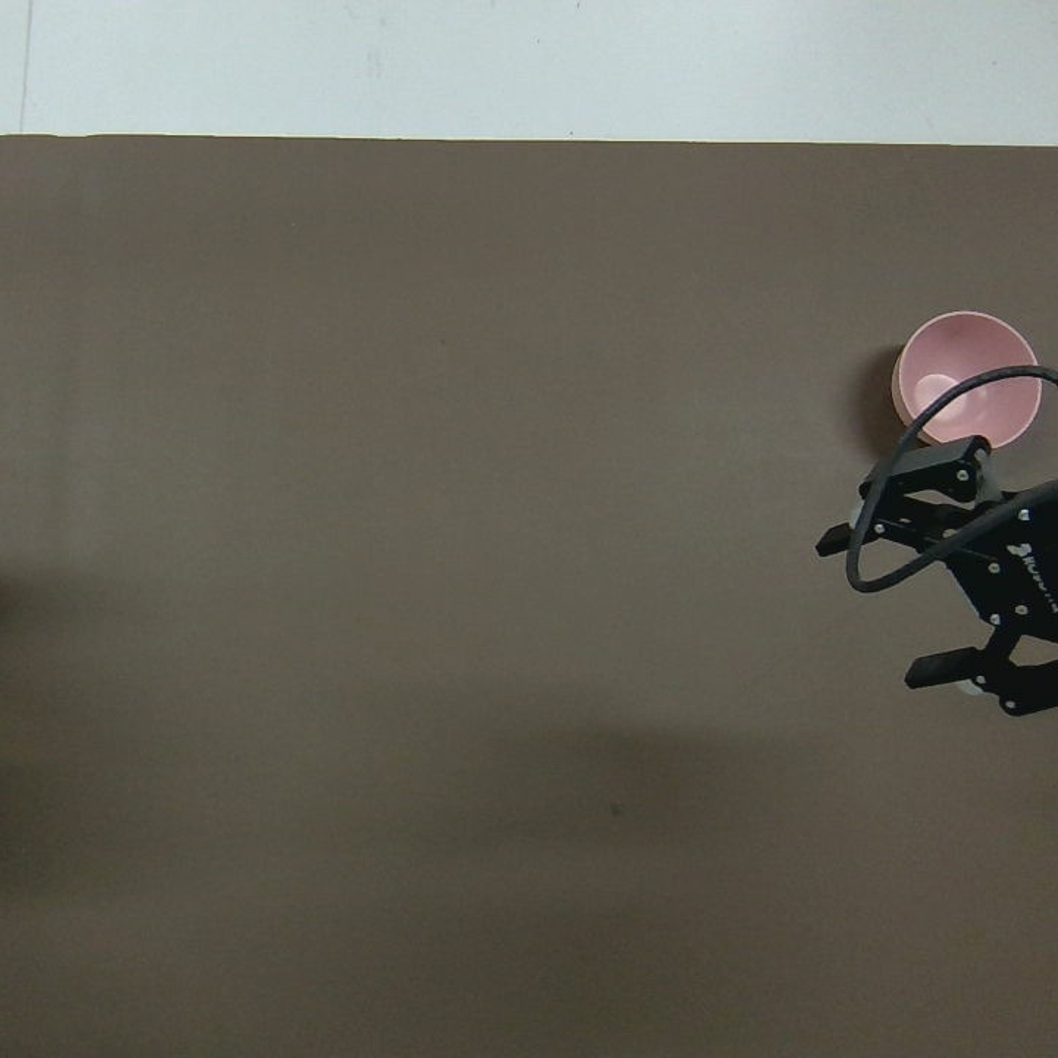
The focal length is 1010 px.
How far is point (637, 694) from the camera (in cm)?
86.3
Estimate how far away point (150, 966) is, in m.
0.826
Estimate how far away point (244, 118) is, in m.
0.932
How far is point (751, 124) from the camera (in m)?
0.942
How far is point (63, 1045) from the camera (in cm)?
81.7
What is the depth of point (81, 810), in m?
0.846
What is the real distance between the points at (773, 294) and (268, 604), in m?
0.534
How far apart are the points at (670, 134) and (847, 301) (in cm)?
22.5
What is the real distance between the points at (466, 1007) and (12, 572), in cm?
52.7
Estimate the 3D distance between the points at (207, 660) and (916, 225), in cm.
75.1
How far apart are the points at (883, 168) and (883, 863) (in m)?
0.621
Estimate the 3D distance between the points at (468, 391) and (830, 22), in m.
0.507
